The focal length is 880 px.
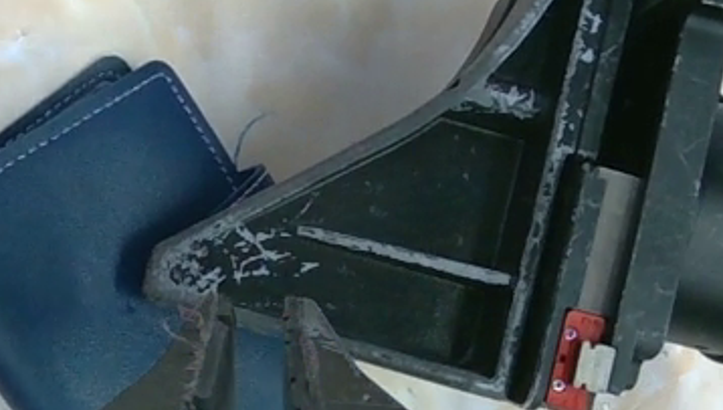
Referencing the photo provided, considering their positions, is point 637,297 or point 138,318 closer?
point 637,297

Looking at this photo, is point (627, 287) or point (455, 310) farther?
point (455, 310)

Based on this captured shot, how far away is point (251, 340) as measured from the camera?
222 mm

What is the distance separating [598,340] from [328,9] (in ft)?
0.413

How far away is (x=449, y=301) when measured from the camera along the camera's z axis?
0.195 meters

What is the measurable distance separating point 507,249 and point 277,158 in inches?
3.02

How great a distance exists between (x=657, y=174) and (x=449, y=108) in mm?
44

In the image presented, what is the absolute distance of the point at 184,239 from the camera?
0.190 metres

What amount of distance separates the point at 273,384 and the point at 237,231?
5.6 cm

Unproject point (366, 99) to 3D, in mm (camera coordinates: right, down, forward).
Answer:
(1, -31, 257)

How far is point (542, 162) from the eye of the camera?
0.606ft

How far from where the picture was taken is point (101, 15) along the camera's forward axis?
215mm

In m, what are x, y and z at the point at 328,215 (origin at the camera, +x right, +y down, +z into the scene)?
(-0.008, 0.002, 0.194)

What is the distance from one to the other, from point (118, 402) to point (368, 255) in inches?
3.84

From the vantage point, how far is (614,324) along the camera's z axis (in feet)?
0.568

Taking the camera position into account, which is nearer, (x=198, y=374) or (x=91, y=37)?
(x=198, y=374)

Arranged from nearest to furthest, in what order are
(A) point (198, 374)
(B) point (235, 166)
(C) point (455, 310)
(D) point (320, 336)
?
1. (A) point (198, 374)
2. (D) point (320, 336)
3. (C) point (455, 310)
4. (B) point (235, 166)

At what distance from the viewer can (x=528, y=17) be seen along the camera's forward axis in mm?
188

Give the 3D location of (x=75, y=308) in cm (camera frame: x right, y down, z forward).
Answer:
(-6.5, 2.3, 19.2)

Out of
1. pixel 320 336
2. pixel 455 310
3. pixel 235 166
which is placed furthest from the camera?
pixel 235 166

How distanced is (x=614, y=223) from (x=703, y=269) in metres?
0.027

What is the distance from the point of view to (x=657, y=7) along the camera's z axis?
0.186 metres

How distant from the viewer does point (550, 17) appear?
0.193m
